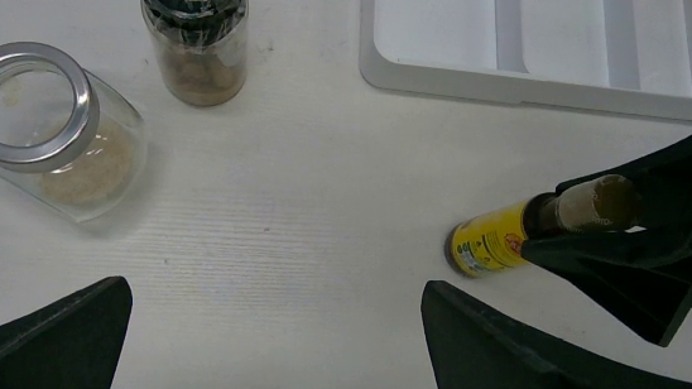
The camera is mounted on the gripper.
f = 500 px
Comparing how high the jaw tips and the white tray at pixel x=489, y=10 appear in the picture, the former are lower.
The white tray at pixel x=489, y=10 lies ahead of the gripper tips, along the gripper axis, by 33 centimeters.
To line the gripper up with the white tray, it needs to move 17 centimeters to the right.
